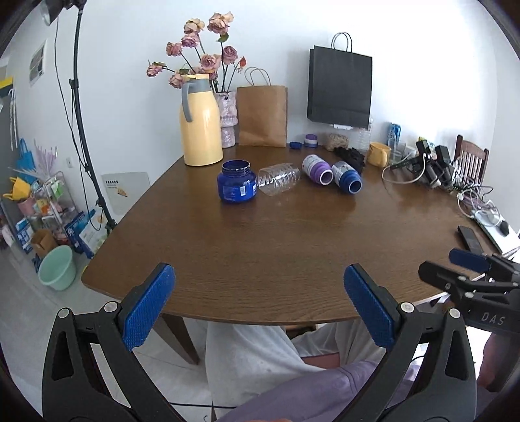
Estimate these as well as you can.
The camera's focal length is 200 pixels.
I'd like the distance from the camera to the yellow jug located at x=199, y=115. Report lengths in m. 0.55 m
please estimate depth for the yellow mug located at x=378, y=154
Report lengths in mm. 634 mm
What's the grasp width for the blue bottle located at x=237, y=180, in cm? 8 cm
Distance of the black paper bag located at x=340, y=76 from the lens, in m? 0.60 m
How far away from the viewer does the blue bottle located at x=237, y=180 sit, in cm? 41 cm
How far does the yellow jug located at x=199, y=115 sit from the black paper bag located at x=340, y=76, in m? 0.54 m
